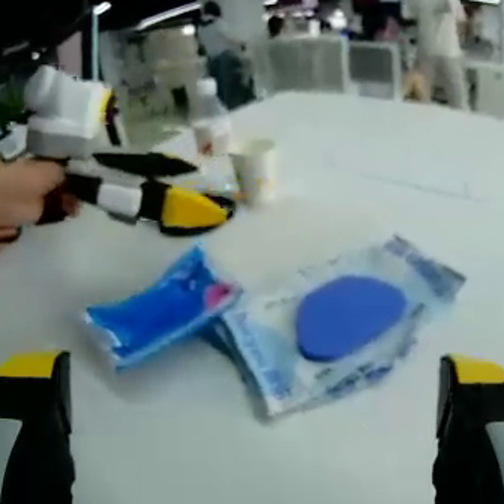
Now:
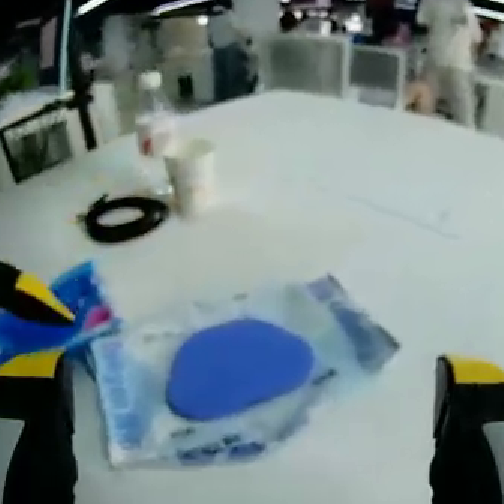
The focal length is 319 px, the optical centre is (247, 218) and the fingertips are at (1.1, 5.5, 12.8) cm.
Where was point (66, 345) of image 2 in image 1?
[192, 324]
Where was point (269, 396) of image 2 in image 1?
[382, 329]
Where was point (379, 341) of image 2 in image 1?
[448, 278]
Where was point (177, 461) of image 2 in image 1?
[327, 395]
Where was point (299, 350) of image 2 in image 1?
[392, 293]
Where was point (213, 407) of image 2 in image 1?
[342, 346]
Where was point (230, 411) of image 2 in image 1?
[356, 347]
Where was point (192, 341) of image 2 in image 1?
[306, 301]
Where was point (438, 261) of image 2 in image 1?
[472, 221]
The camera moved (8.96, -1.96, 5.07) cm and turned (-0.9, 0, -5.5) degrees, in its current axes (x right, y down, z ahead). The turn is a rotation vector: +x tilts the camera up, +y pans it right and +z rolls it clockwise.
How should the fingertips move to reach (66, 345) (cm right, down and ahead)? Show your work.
Same point in image 1: (192, 324)
Lens distortion: too large to triangulate
Estimated depth ≈ 20.2 cm
Right of the camera ≈ -13.9 cm
Down from the camera ≈ 9.8 cm
Offset = (right, down, depth) - fingertips = (-13.9, 9.8, 20.2) - (1.1, 5.5, 12.8) = (-15.0, 4.3, 7.4) cm
Between the fingers? no
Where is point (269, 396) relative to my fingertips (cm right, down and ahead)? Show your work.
Same point in image 1: (382, 329)
Lens distortion: too large to triangulate
Estimated depth ≈ 19.0 cm
Right of the camera ≈ 1.5 cm
Down from the camera ≈ 12.0 cm
Offset = (right, down, depth) - fingertips = (1.5, 12.0, 19.0) - (1.1, 5.5, 12.8) = (0.4, 6.5, 6.2) cm
Between the fingers? no
